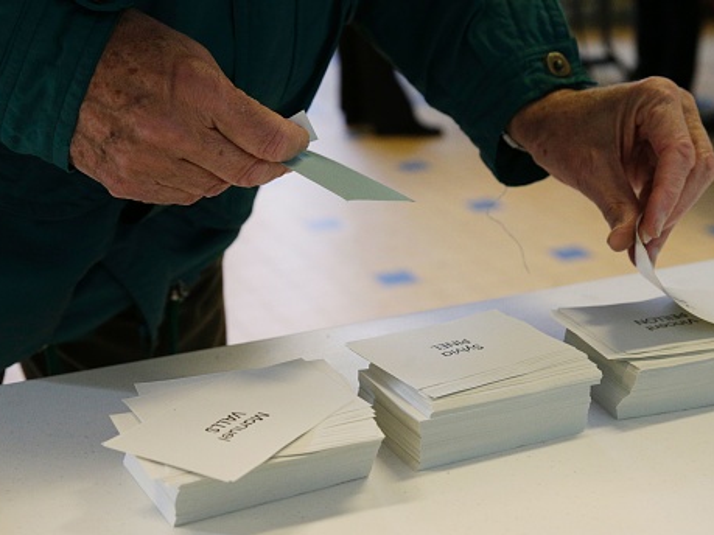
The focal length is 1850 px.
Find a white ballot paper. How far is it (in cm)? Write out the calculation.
Position in the image: (234, 419)
Endpoints: (103, 444), (352, 391)
Size in the image = √((352 − 103)² + (444 − 391)²) = 255 px
Physical size ≈ 14.8 cm
Distance from the camera = focal length × physical size / size in the image = 1850 × 14.8 / 255 = 107.4 cm
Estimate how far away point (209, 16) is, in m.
1.18
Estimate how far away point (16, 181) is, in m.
1.20
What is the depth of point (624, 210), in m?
1.26
